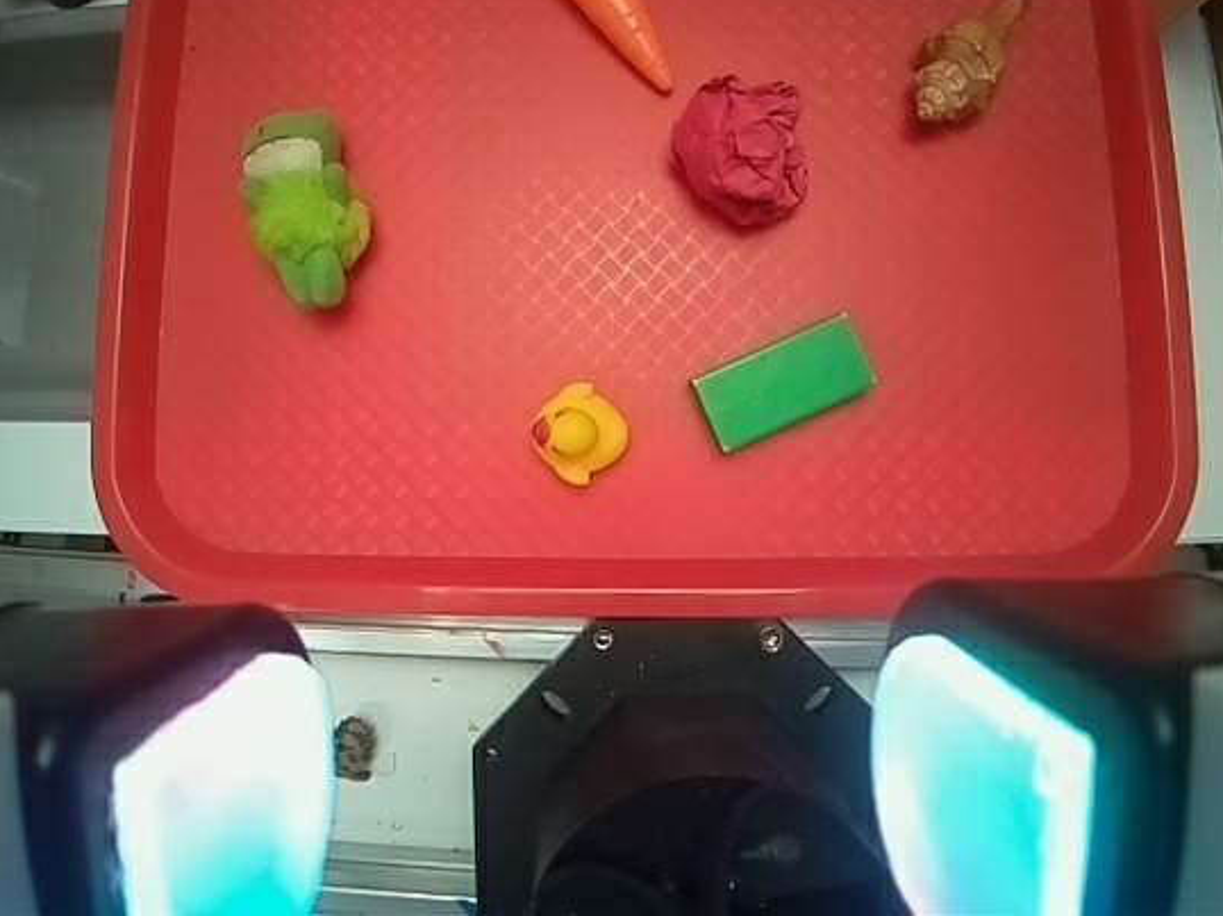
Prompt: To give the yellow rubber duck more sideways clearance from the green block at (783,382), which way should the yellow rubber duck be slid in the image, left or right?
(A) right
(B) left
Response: B

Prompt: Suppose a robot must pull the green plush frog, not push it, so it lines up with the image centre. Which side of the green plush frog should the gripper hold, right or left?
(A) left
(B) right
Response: B

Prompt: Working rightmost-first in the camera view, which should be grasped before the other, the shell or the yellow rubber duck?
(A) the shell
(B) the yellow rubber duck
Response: A

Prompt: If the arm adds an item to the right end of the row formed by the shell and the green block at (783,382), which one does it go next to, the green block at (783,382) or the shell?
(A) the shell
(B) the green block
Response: A

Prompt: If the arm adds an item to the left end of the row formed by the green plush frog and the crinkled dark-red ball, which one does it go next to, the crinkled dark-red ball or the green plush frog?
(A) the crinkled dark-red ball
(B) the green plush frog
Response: B

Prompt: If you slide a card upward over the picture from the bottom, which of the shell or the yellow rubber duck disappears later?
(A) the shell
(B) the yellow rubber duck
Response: A

